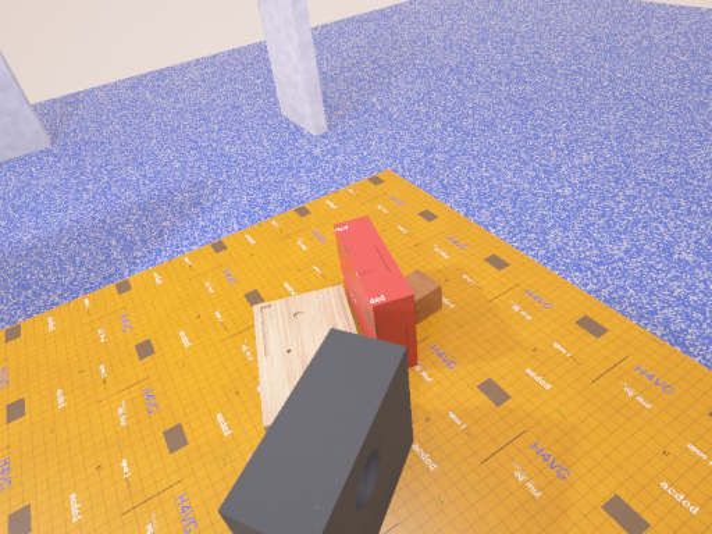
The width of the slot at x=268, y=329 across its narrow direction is 2 centimeters.
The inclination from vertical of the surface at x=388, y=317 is 0 deg.
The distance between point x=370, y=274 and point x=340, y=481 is 27 centimeters.
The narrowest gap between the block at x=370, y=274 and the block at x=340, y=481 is 7 centimeters.
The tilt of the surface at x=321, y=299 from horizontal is 0 deg.
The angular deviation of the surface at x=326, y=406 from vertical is 90 deg.
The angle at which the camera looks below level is 39 deg.
